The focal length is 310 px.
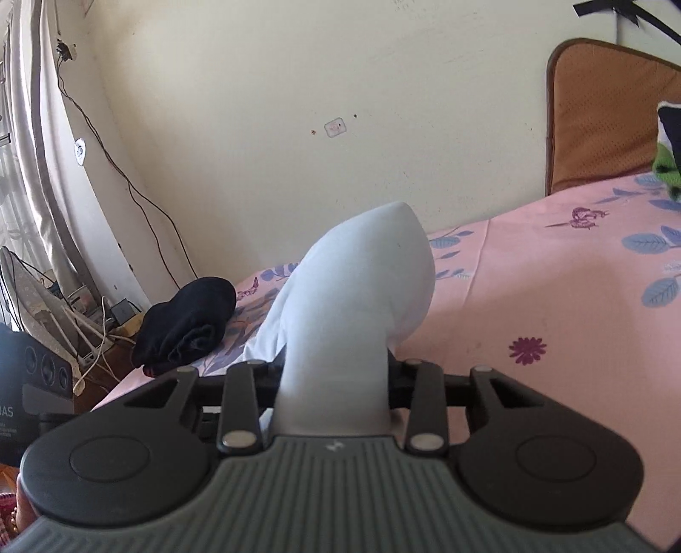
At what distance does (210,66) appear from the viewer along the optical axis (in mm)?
441

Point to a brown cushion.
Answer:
(608, 119)

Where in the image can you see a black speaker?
[38, 374]

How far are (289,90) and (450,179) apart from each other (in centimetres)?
27.0

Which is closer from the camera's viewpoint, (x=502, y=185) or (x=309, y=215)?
(x=502, y=185)

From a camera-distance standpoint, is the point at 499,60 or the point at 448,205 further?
the point at 448,205

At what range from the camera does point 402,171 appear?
1.356 ft

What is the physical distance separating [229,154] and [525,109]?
47.7 cm

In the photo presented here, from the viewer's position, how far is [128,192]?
62.5 cm

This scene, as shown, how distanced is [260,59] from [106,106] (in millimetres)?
507

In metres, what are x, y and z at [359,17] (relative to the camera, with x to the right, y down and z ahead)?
(0.040, -0.341, 0.318)

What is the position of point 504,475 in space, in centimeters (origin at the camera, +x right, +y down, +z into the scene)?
(3.1, 3.6, 4.1)

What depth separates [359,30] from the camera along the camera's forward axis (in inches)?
12.95

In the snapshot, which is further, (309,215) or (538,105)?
(309,215)

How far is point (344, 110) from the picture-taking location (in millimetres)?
401

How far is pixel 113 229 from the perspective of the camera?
599 millimetres

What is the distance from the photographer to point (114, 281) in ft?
2.285

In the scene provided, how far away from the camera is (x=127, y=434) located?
0.049 m

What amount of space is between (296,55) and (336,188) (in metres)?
0.220
